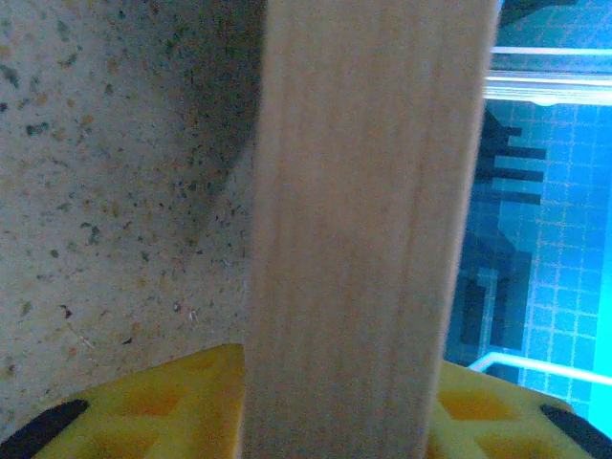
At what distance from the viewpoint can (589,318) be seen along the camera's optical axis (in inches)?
24.60

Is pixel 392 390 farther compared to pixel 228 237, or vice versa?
pixel 228 237

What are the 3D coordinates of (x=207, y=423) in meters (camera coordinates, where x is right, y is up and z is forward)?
(-0.017, -0.034, 0.064)

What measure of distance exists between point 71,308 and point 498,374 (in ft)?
2.402

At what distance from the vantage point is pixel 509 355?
648mm

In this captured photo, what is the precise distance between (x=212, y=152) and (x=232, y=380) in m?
0.066

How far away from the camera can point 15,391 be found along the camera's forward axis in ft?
0.202

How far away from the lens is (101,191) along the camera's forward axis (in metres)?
0.073

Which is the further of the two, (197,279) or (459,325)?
(459,325)

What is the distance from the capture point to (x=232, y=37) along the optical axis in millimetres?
115

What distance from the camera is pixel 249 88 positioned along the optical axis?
0.131 metres

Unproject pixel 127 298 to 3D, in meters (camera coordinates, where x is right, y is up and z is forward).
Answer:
(-0.041, -0.016, 0.085)

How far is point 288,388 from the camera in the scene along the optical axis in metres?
0.052

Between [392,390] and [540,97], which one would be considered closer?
[392,390]

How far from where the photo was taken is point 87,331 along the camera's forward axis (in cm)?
7.5

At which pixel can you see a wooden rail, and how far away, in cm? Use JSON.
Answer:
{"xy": [363, 191], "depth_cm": 4.6}

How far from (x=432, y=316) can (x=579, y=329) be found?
75.0 cm

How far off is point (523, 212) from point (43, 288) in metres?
0.755
